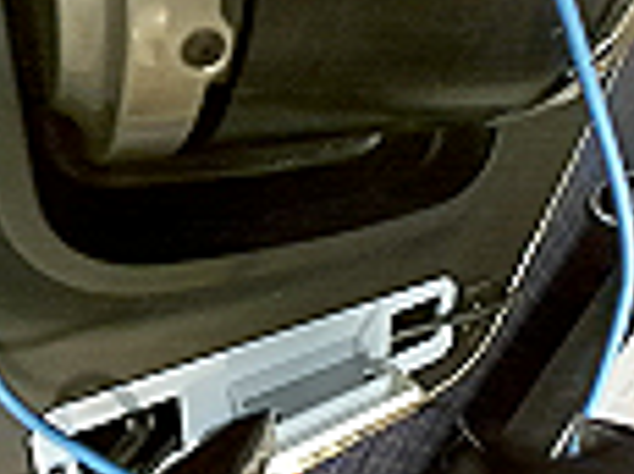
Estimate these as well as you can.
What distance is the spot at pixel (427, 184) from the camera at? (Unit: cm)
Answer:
23.7cm
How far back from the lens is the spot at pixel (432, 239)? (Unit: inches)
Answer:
10.2in
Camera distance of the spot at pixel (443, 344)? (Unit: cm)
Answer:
28.8cm
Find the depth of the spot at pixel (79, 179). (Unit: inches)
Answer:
7.4in
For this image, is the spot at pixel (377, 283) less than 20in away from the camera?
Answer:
Yep
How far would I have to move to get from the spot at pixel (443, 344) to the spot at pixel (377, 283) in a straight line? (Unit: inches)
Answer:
2.9in
